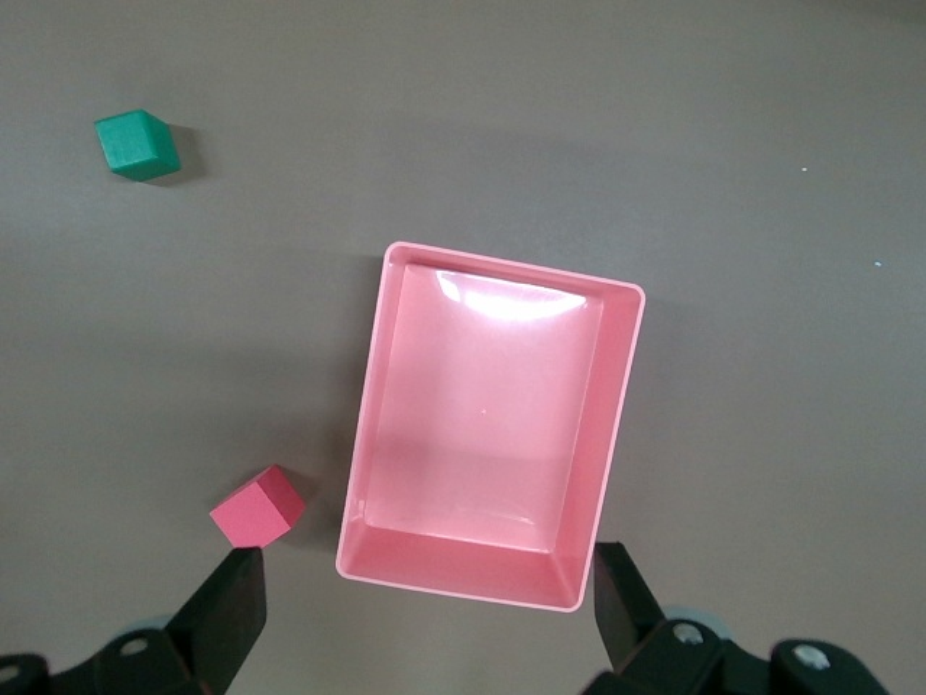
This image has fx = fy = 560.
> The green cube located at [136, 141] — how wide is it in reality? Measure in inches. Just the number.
2.6
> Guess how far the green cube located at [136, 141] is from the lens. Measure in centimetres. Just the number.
53.6
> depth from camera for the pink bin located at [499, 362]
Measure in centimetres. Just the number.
61.0
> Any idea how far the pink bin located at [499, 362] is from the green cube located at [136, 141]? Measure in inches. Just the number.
16.6
